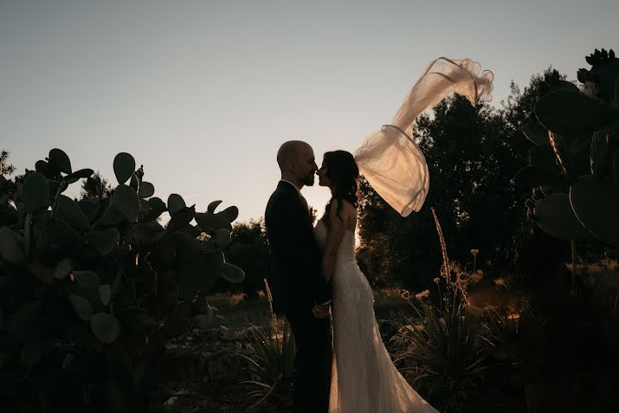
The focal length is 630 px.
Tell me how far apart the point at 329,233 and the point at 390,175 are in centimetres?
57

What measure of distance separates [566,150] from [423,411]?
1.90m

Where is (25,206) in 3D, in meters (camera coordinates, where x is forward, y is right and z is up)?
(5.95, -2.68, 0.00)

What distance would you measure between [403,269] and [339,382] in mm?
13338

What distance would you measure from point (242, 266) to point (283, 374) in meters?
19.7

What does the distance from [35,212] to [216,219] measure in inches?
73.3

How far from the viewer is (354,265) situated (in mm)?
4134

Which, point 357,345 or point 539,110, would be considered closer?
point 539,110

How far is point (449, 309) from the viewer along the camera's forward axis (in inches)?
218

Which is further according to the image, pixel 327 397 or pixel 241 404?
pixel 241 404

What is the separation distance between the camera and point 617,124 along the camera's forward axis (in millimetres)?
2303

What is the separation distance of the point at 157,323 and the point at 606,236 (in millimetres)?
4422

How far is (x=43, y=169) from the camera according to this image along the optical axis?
22.6 ft

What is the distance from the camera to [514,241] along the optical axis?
543 cm

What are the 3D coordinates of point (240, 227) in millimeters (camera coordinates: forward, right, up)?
(28058, -3073, -923)

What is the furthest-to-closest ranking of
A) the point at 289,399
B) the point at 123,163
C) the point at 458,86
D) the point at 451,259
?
the point at 451,259 → the point at 123,163 → the point at 289,399 → the point at 458,86

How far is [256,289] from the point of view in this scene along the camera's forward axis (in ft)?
81.5

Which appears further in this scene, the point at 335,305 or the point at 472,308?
the point at 472,308

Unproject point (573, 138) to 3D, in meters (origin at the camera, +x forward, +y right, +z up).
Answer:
(3.16, 1.30, 0.34)

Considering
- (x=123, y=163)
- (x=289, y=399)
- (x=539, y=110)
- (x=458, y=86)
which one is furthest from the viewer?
(x=123, y=163)

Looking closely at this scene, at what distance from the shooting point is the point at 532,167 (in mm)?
3056

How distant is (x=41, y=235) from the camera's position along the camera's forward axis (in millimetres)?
5643

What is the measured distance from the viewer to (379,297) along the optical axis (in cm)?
1944
